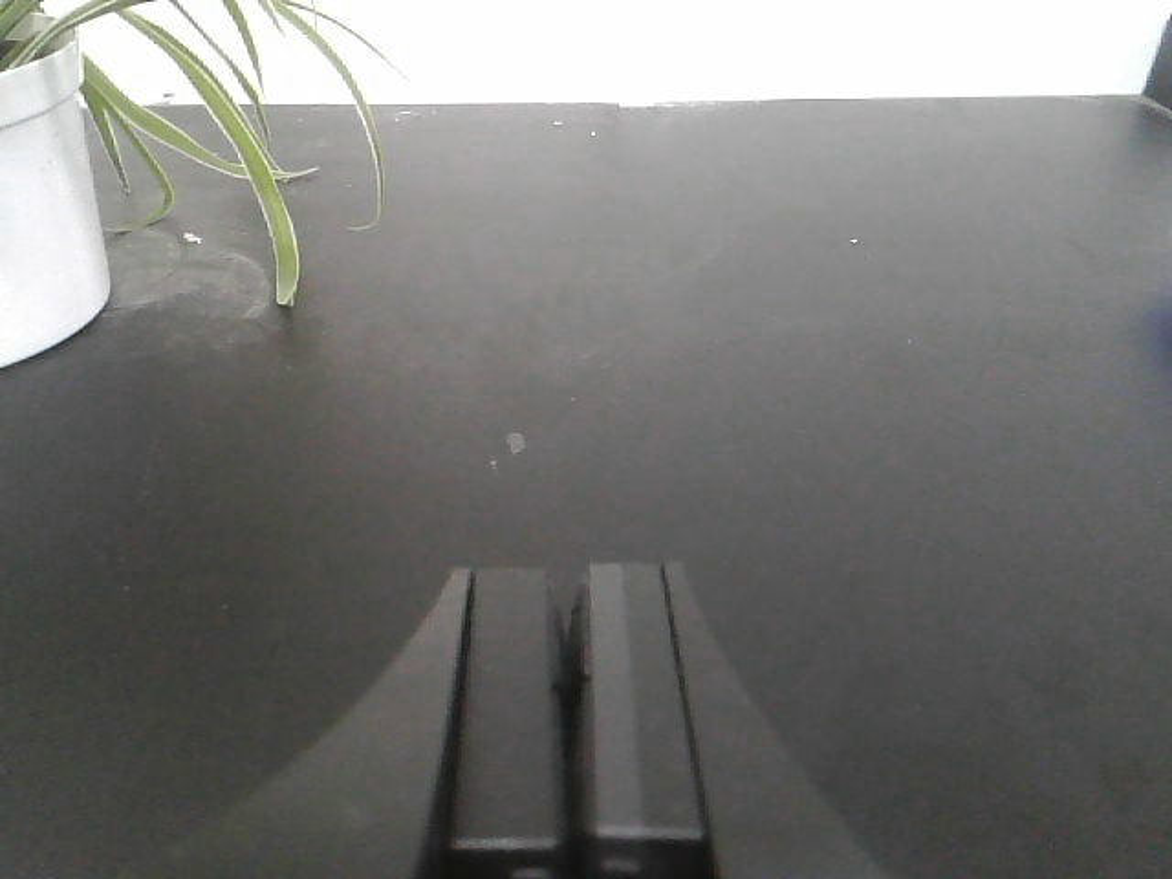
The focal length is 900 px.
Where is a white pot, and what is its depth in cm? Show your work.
Position in the image: (55, 275)
Endpoints: (54, 52), (54, 343)
Size in pixels = 343 - 52 = 291 px
Real size ≈ 13.7 cm
Distance = focal length · real size / size in pixels = 900 · 13.7 / 291 = 42.4 cm
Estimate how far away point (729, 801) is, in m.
0.074
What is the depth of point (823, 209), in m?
0.576
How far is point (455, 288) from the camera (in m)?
0.494
